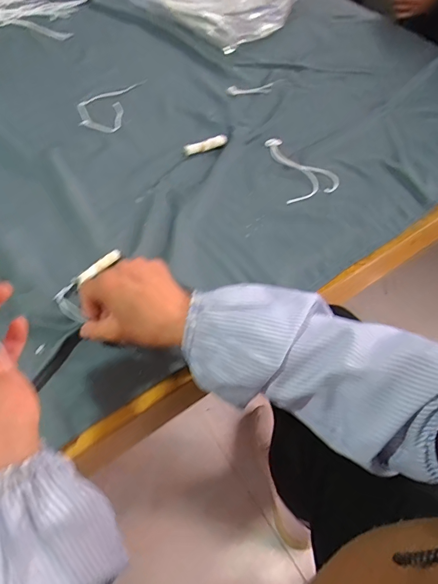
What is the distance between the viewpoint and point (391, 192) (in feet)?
2.054

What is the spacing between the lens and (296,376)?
34.2 centimetres

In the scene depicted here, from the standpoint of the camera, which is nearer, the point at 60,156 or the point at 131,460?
the point at 60,156

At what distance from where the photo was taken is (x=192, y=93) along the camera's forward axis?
0.736m

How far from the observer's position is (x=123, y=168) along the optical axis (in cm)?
61.2

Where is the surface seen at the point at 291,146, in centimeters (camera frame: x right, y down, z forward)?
(12.1, -24.4, 66.9)

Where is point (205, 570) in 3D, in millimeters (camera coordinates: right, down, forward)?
(-26, 531, 761)

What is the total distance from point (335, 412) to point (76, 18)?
0.948 meters

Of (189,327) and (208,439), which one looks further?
(208,439)

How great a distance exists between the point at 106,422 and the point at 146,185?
1.129 ft

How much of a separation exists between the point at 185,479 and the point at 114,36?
936mm

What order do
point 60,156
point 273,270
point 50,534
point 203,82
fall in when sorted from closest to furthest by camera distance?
1. point 50,534
2. point 273,270
3. point 60,156
4. point 203,82

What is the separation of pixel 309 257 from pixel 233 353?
0.785 feet

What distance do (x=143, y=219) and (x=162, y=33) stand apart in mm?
533

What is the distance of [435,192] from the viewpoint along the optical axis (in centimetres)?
63.7

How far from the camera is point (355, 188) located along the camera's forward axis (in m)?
0.615

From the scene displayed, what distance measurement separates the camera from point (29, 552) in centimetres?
20.6

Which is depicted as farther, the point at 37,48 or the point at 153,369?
the point at 37,48

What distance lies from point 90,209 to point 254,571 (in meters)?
0.719

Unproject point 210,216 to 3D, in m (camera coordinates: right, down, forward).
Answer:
(-0.012, -0.104, 0.550)

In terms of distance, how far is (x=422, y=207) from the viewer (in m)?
0.620

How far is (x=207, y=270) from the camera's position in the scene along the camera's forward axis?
501 mm

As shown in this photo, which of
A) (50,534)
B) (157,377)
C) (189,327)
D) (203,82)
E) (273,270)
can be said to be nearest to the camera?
(50,534)
